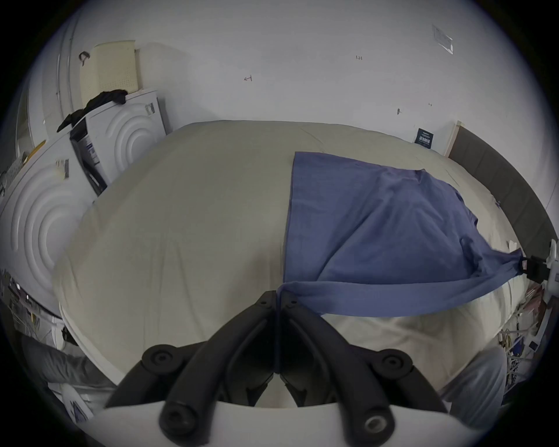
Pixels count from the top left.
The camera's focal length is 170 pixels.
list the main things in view blue-purple cloth, pale-covered table, dark gripper, second gripper at right, white panels with round ridges, wall
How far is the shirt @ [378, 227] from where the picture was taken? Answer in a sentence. The camera is separated from the shirt @ [378, 227] by 24.7 centimeters.
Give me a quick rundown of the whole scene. A gripper in the foreground faces a table with a pale cover, and a blue-purple cloth is spread over its right half. A second gripper at the right edge is holding a corner of the cloth. White panels with round ridges stand on the left, and there's a plain pale wall behind.
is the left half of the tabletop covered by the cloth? no, it's bare there
